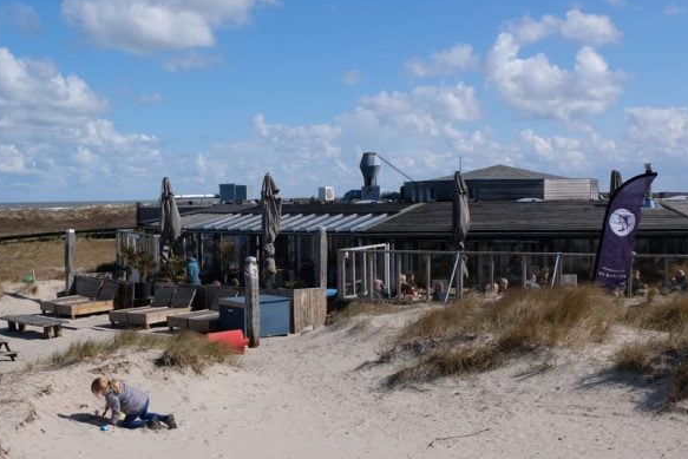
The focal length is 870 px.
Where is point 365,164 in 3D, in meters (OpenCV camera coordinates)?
(0.76, -2.41, 33.06)

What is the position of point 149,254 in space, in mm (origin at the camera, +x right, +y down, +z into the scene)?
(-5853, 745, 25835)

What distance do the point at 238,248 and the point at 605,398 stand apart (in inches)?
596

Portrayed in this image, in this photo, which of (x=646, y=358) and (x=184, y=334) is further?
(x=184, y=334)

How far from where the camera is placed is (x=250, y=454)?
10879mm

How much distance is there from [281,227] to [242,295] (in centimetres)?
497

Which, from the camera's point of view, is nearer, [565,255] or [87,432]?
[87,432]

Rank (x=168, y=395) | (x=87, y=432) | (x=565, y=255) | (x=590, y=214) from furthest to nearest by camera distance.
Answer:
(x=590, y=214), (x=565, y=255), (x=168, y=395), (x=87, y=432)

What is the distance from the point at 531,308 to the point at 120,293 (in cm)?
1287

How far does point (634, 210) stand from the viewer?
52.6ft

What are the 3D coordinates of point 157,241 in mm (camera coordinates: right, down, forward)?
(-5709, 362, 26352)

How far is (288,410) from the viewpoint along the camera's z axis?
1317 cm

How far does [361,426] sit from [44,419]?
436cm

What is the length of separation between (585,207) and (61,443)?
16.4 meters

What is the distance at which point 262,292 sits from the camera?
20303mm

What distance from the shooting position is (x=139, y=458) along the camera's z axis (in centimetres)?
1042

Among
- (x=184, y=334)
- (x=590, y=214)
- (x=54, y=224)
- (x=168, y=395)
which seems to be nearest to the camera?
(x=168, y=395)

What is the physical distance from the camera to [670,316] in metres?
14.1

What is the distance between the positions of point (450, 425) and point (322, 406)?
2251mm

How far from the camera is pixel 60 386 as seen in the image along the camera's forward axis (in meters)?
12.3

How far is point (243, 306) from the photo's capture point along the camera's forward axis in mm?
18345

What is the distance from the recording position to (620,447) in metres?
10.7
